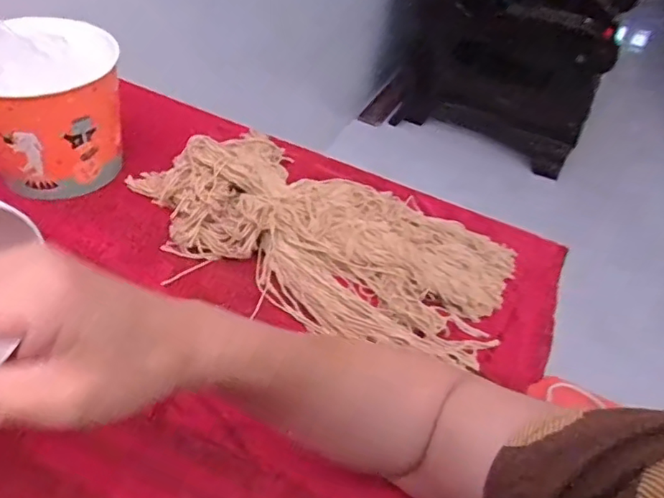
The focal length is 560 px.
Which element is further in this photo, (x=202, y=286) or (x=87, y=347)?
(x=202, y=286)

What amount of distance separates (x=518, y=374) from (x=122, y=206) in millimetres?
444

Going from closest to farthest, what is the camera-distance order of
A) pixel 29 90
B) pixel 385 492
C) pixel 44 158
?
1. pixel 385 492
2. pixel 29 90
3. pixel 44 158

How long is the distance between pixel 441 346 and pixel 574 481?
0.217 metres

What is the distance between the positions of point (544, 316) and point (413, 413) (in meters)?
0.244

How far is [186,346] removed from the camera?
9.63 inches

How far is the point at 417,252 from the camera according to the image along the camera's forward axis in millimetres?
562

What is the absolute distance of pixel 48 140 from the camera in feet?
1.807

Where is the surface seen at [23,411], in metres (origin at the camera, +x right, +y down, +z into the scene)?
(-0.110, 0.058, 0.200)

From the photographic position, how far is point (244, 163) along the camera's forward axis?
589mm

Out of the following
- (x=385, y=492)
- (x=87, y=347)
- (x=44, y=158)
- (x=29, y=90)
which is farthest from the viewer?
(x=44, y=158)

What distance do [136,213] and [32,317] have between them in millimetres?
431

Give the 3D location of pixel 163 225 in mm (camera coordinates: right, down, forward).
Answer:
(-178, -25, 590)

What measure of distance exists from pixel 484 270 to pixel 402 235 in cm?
9.0

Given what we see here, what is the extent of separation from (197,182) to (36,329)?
0.399m

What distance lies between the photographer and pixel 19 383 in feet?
0.655

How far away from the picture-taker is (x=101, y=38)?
59.2cm

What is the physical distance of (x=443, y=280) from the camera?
543mm

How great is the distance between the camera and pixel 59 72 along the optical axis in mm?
536

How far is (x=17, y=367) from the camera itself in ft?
0.656

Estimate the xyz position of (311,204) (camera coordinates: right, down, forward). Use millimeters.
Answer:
(-22, -46, 588)

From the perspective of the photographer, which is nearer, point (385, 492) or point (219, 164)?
point (385, 492)
